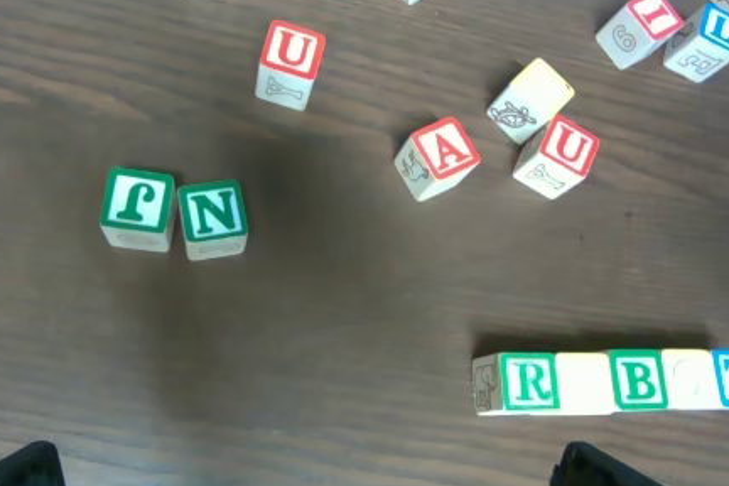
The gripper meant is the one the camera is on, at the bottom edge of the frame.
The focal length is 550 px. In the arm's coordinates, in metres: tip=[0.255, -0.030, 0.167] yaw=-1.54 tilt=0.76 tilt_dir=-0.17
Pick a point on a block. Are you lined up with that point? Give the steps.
Block: pixel (539, 93)
Spot straight below the gripper: (234, 451)
Offset right in the picture: about 0.158 m
Offset up in the picture: about 0.191 m
Picture right, in the arm's axes = (cos(yaw), sin(yaw)) = (cos(-1.54), sin(-1.54)) = (0.031, -1.000)
Picture up, in the arm's axes = (-sin(yaw), cos(yaw)) = (1.000, 0.031)
Move = offset right * picture right + offset up * picture up = 0.158 * (0.031, -1.000) + 0.191 * (1.000, 0.031) = (0.196, -0.152) m
Goal = tip + move = (0.255, -0.030) + (0.196, -0.152) = (0.451, -0.182) m
Length of the move = sqrt(0.196^2 + (-0.152)^2) = 0.248 m
Lined up (within 0.02 m)? 0.248 >= 0.02, so no
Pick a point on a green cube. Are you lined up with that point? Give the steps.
Green cube: pixel (211, 201)
Spot straight below the gripper: (234, 451)
Offset right in the picture: about -0.018 m
Offset up in the picture: about 0.113 m
Picture right, in the arm's axes = (cos(yaw), sin(yaw)) = (cos(-1.54), sin(-1.54)) = (0.031, -1.000)
Picture up, in the arm's axes = (-sin(yaw), cos(yaw)) = (1.000, 0.031)
Move = offset right * picture right + offset up * picture up = -0.018 * (0.031, -1.000) + 0.113 * (1.000, 0.031) = (0.112, 0.022) m
Goal = tip + move = (0.255, -0.030) + (0.112, 0.022) = (0.367, -0.008) m
Length of the move = sqrt(0.112^2 + 0.022^2) = 0.114 m
Lined up (within 0.02 m)? 0.114 >= 0.02, so no
